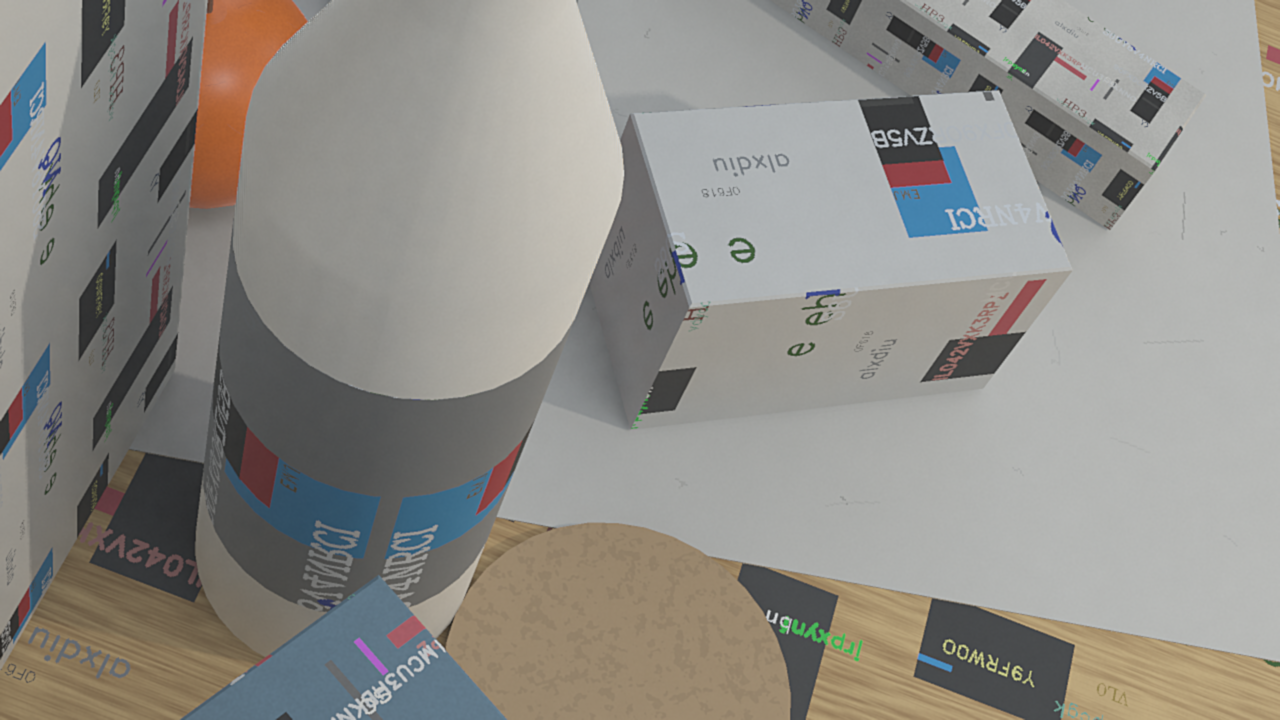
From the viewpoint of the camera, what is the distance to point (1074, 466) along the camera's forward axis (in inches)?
24.87

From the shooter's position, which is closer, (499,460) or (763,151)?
(499,460)

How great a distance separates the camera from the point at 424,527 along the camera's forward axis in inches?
18.49

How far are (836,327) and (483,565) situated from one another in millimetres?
120

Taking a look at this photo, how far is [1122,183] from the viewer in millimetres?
667

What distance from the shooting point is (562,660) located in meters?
0.553

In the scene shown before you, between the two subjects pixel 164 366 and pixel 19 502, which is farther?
pixel 164 366

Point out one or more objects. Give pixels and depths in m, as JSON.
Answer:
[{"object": "box", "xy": [820, 255], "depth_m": 0.561}]

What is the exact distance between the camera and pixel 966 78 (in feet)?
2.214

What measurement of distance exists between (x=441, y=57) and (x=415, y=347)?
66mm

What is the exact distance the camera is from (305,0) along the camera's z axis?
654 mm

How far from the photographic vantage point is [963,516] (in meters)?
0.612

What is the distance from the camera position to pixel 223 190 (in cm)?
57.3

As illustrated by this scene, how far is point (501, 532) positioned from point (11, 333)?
19.9 centimetres

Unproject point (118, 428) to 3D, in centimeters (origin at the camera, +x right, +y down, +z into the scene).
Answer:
(-13.8, 1.8, 53.4)

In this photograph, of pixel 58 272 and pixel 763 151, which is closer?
pixel 58 272

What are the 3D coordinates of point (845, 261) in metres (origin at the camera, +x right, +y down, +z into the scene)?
(0.057, -0.027, 0.562)

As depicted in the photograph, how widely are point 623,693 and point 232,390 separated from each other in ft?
0.515
